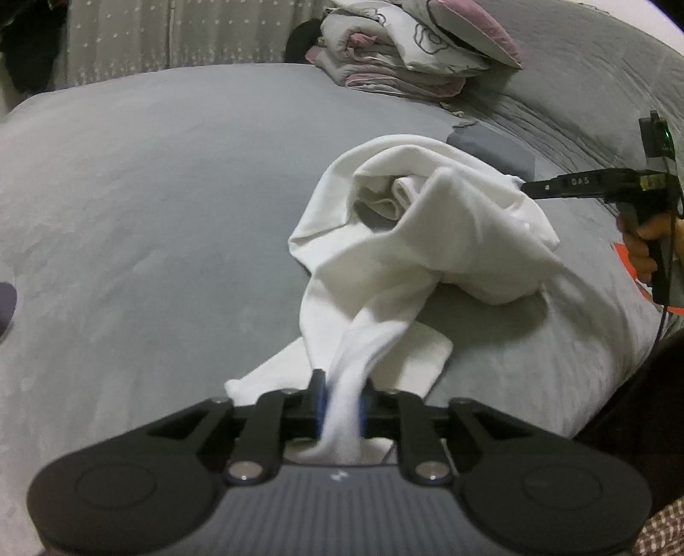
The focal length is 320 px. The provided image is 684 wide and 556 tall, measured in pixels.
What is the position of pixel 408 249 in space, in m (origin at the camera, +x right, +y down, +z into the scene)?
(0.043, -0.035, 0.198)

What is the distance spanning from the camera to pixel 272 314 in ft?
0.770

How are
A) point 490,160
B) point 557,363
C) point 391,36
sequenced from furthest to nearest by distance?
point 391,36, point 490,160, point 557,363

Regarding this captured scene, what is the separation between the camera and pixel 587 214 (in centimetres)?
55.9

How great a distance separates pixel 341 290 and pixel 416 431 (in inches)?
6.07

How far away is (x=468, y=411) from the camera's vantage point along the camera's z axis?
88mm

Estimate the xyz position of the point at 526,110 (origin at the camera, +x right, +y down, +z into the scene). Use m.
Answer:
(0.623, -0.643, 0.795)

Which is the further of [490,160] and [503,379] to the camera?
[490,160]

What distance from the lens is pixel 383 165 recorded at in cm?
28.0

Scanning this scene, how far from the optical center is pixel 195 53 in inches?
61.85

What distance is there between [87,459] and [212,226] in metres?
0.272

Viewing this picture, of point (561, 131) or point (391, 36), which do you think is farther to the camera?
point (391, 36)

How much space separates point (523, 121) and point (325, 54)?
0.833 meters

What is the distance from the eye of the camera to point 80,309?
0.646 feet

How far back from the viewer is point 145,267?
24.1cm

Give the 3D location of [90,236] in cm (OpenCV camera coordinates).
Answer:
(-25.3, -6.9, 25.2)

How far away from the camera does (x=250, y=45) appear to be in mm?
1696

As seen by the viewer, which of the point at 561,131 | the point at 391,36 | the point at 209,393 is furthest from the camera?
the point at 391,36

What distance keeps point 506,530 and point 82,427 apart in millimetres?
218

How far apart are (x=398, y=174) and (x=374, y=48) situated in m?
0.949

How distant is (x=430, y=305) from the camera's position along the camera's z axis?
264 millimetres

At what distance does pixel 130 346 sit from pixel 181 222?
0.487 ft

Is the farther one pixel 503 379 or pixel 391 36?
pixel 391 36
